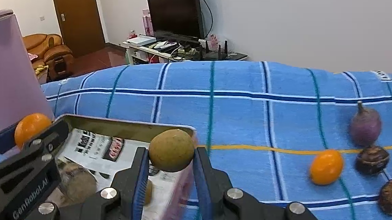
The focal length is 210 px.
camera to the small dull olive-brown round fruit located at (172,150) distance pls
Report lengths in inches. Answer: 4 inches.
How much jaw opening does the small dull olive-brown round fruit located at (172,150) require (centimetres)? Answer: 3 centimetres.
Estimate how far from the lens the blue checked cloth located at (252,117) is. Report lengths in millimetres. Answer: 262 millimetres.
